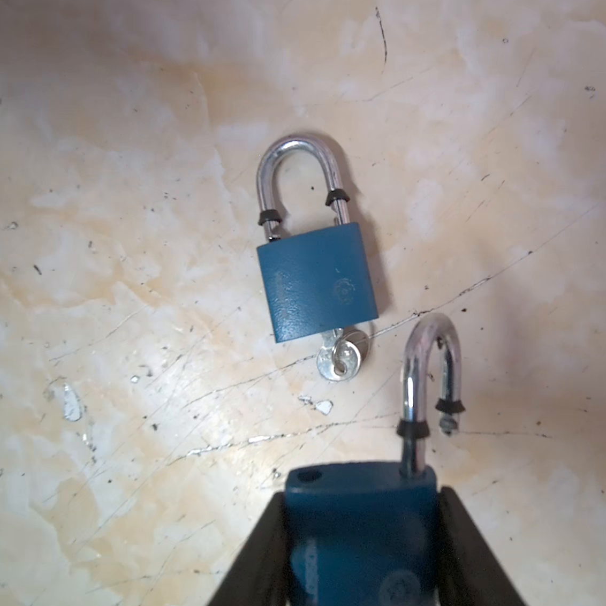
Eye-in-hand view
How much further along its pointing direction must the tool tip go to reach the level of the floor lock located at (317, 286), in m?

0.072 meters

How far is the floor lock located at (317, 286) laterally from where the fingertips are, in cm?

Left: 1.4 centimeters

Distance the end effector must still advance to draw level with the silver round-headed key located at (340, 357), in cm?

6.5 centimeters

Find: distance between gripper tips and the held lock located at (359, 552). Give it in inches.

0.5 inches

